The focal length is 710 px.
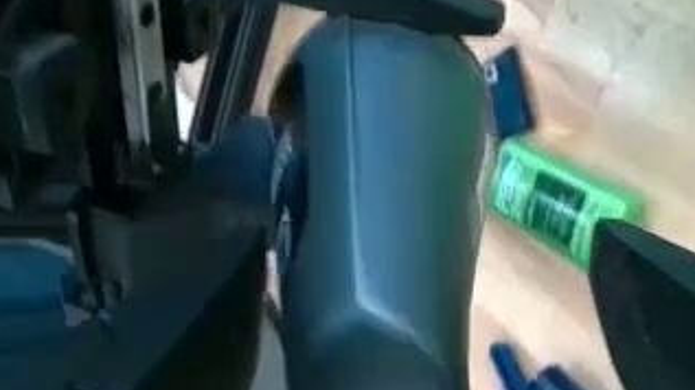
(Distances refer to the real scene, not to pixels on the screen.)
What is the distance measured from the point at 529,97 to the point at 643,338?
0.276 meters

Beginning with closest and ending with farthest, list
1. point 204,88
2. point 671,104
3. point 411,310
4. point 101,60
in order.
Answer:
point 411,310
point 101,60
point 671,104
point 204,88

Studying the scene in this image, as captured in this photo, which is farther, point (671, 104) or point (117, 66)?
point (671, 104)

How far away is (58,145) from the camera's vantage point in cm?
15.6

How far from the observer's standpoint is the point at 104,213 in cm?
16.8

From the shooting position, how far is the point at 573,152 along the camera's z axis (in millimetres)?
331

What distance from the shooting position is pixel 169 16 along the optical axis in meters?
0.171

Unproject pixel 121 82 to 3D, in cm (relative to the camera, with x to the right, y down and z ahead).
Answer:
(-5.2, -2.6, 16.6)

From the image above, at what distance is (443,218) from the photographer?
10.4 cm

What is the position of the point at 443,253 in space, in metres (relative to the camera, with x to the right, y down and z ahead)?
(0.013, 0.008, 0.100)

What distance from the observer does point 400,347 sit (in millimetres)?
91

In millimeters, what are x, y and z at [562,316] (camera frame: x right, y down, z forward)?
(101, 56, 337)

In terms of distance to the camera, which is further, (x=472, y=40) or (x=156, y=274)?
(x=472, y=40)

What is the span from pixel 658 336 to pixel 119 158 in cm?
12.9

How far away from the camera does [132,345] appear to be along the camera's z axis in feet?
0.229

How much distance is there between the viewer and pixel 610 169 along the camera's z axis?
313mm

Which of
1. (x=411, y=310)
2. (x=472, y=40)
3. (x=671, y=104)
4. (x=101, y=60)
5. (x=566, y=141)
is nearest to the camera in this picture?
(x=411, y=310)

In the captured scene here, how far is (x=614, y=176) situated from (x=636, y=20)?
0.069 m

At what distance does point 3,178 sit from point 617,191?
22.9 cm

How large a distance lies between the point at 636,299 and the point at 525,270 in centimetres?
27.2

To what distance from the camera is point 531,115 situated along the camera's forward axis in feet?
1.151

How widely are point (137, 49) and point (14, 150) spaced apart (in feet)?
0.111

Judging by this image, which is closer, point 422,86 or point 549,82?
point 422,86
